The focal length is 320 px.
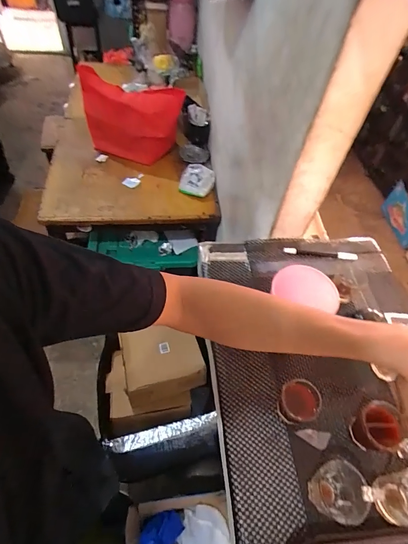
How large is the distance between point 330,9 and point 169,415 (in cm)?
103.8

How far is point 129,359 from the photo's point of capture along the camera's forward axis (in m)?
1.015

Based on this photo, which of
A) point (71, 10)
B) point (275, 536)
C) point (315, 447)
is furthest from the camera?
point (71, 10)

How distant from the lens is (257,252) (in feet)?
2.076

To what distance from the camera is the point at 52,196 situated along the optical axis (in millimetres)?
1034

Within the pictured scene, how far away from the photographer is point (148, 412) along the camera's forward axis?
3.282ft

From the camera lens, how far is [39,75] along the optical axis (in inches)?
89.36

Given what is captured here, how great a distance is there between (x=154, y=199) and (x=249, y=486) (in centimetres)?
87.0

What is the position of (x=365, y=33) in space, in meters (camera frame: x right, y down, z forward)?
(0.184, -0.271, 0.361)

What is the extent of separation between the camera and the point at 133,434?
0.953 meters

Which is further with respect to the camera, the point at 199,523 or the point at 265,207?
the point at 199,523

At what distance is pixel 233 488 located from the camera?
40.1 cm

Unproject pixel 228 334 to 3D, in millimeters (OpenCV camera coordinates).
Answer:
(27, 68, 345)

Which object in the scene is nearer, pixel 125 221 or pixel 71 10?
pixel 125 221

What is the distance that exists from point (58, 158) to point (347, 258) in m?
1.056

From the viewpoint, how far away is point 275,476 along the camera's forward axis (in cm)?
41.0

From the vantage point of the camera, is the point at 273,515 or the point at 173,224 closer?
the point at 273,515

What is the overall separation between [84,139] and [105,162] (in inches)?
5.86

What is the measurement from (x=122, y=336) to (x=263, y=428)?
707mm

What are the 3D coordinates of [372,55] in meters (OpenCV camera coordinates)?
(0.202, -0.261, 0.380)

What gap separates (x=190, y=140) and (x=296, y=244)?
0.824 meters

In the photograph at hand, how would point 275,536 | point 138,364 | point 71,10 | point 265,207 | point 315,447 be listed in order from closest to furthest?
1. point 275,536
2. point 315,447
3. point 265,207
4. point 138,364
5. point 71,10

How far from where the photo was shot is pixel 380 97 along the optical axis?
2097mm
